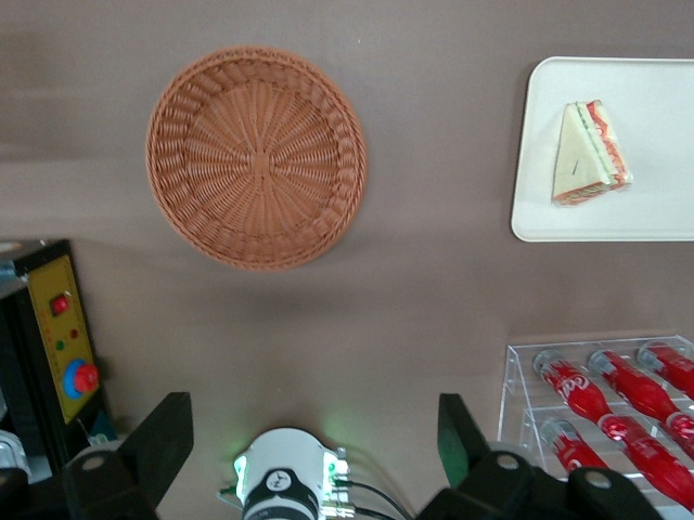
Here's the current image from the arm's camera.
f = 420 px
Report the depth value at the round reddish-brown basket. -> About 59.8 centimetres.
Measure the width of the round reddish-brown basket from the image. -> About 28.9 centimetres.
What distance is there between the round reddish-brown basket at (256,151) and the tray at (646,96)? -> About 57.4 centimetres.
